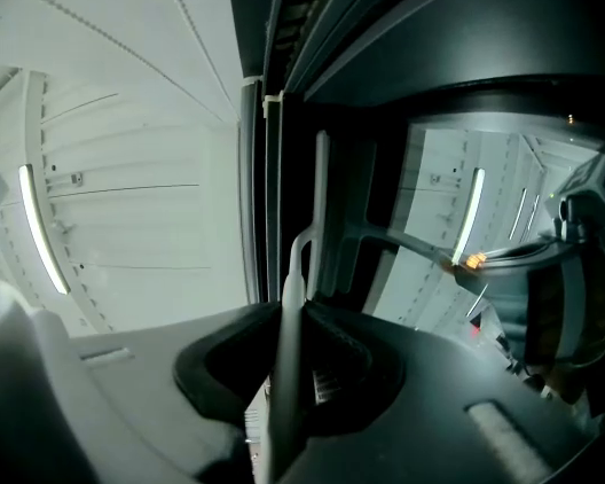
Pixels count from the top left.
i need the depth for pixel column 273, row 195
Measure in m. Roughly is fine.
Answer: Pixel column 273, row 195 is at a depth of 0.17 meters.
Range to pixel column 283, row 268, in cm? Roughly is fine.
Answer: From where the picture was taken, pixel column 283, row 268 is about 20 centimeters away.
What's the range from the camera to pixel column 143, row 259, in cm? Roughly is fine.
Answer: Seen from the camera, pixel column 143, row 259 lies at a depth of 120 centimeters.
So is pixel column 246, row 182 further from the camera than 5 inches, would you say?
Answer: Yes
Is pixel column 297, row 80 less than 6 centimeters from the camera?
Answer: No
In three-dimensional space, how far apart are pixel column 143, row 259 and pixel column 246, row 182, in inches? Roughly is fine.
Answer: distance from pixel column 143, row 259 to pixel column 246, row 182 is roughly 67 inches
